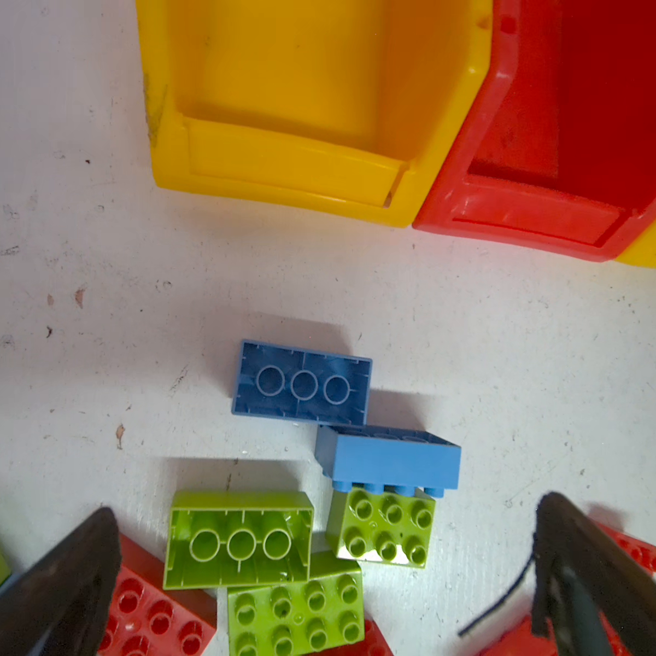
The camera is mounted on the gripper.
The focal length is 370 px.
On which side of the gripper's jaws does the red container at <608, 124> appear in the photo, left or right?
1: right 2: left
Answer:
1: right
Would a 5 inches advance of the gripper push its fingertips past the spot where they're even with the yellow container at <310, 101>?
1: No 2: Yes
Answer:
1: No
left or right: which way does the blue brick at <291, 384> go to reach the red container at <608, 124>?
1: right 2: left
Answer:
1: right
